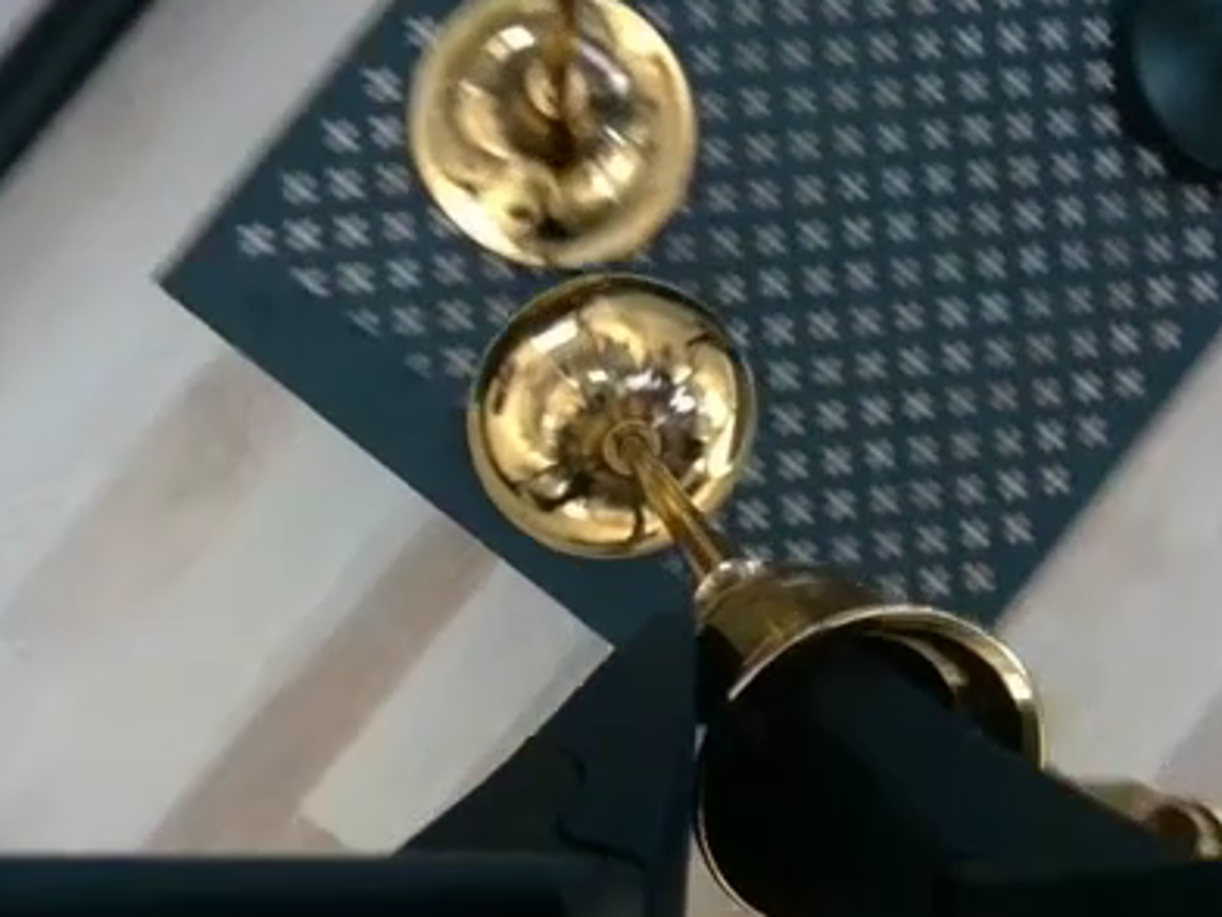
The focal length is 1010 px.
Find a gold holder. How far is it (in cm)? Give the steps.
Position in the image: (553, 104)
Endpoints: (472, 3), (635, 250)
Apparent size = sqrt((635 - 472)**2 + (250 - 3)**2) = 296 px
Real size ~ 6.9 cm
Distance from the camera = focal length * real size / apparent size = 1010 * 6.9 / 296 = 23.5 cm
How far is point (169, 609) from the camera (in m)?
0.378
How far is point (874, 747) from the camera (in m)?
0.071
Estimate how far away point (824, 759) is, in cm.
7.7
